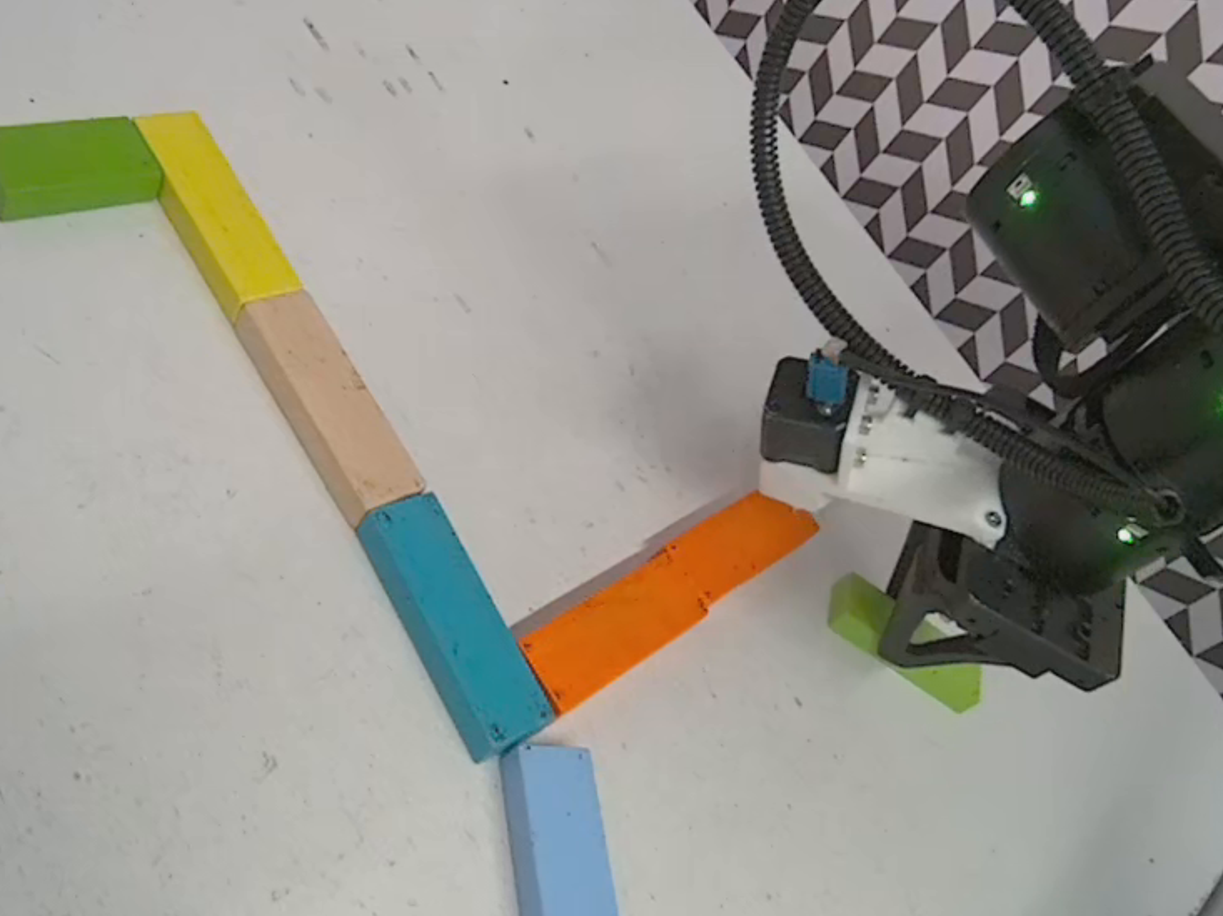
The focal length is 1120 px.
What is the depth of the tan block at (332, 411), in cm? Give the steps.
Real span ≈ 8.9 cm
Opposite edges: (265, 297), (386, 503)
Span in the image = √((386 − 265)² + (503 − 297)²) = 239 px
Depth = focal length × real span / span in the image = 1120 × 8.9 / 239 = 41.7 cm
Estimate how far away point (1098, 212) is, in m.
0.340
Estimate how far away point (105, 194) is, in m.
0.426
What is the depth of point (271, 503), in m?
0.396
